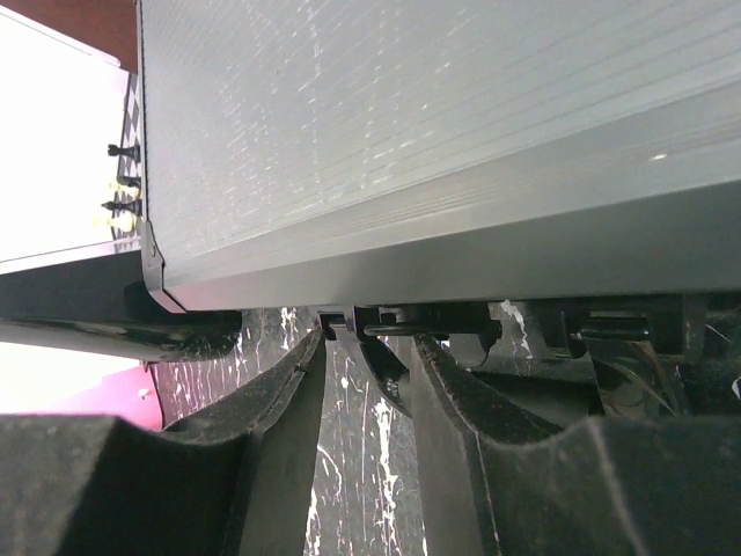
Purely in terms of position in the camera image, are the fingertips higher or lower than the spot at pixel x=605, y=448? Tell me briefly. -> In the camera image, the fingertips appear higher than the spot at pixel x=605, y=448.
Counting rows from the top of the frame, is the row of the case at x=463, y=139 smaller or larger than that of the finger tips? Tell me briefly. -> The row number is smaller for the case at x=463, y=139.
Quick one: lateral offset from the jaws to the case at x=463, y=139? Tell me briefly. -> To be in line with the case at x=463, y=139, the fingertips should slide 0.7 inches right.
